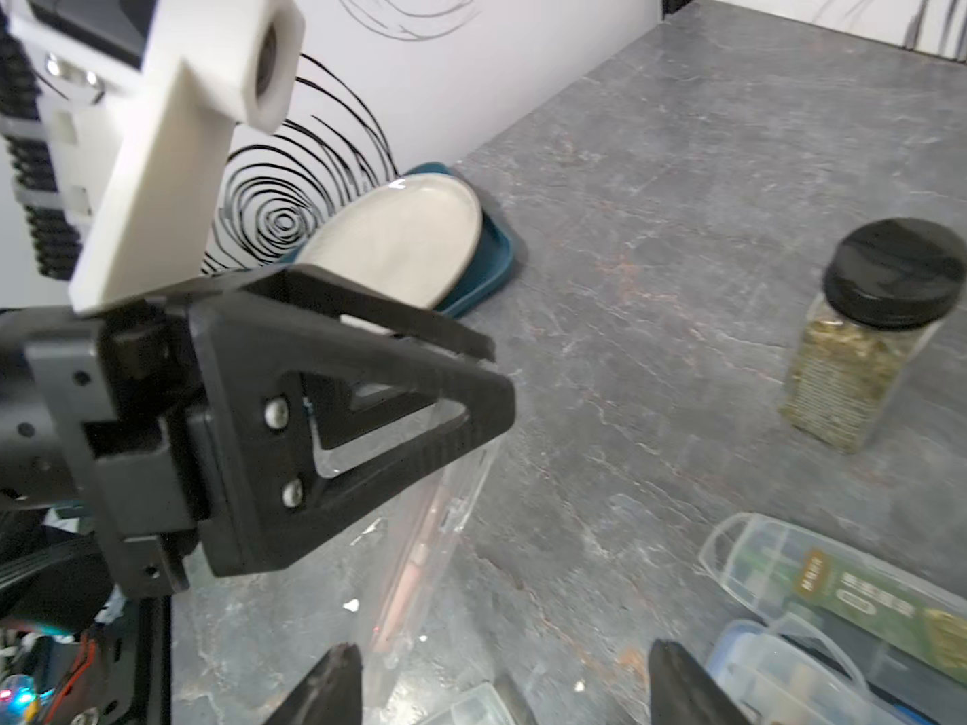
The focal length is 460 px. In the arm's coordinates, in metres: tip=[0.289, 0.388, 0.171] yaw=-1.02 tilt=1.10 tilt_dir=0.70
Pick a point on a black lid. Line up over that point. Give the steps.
Black lid: at (901, 264)
Where the gripper would land: (599, 714)
Error right in the picture ~ 0.138 m
Error up in the picture ~ 0.123 m
Picture right, in the arm's axes = (cos(yaw), sin(yaw)) = (cos(-1.02), sin(-1.02)) = (0.523, -0.852)
Picture up, in the arm's axes = (-sin(yaw), cos(yaw)) = (0.852, 0.523)
Move = error right * picture right + error up * picture up = 0.138 * (0.523, -0.852) + 0.123 * (0.852, 0.523) = (0.177, -0.053) m
Target = tip + move = (0.289, 0.388) + (0.177, -0.053) = (0.466, 0.335) m
Distance to move = sqrt(0.177**2 + (-0.053)**2) = 0.185 m
Already lined up (within 0.02 m)? 0.185 >= 0.02, so no
